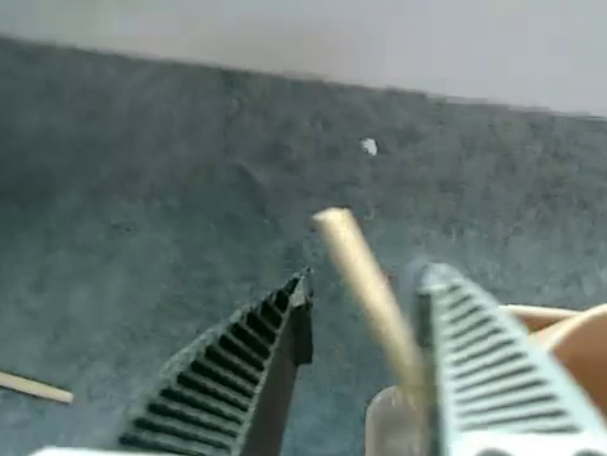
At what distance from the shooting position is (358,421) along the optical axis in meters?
0.298

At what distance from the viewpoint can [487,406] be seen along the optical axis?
0.286ft

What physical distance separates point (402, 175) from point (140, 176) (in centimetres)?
15.6

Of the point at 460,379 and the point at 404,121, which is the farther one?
the point at 404,121

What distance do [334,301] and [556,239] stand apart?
145mm

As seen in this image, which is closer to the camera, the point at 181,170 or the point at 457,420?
the point at 457,420

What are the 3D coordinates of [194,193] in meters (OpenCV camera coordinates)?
(-0.063, -0.020, 0.338)

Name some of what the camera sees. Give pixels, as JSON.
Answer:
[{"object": "leaning chopstick", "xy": [352, 252]}]

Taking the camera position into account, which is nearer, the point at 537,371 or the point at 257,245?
the point at 537,371

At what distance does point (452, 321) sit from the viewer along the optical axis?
0.357 feet

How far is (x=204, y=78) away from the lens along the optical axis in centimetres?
37.0

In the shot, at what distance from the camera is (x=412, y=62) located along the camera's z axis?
1.187 feet

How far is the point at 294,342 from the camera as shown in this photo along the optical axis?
0.125 m

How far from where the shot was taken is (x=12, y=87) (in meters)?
0.354

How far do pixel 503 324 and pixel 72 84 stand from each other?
1.069 ft

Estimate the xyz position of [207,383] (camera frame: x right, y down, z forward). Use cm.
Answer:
(-1.6, 2.6, 10.0)

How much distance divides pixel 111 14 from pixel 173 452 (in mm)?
324

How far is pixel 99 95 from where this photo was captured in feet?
1.173
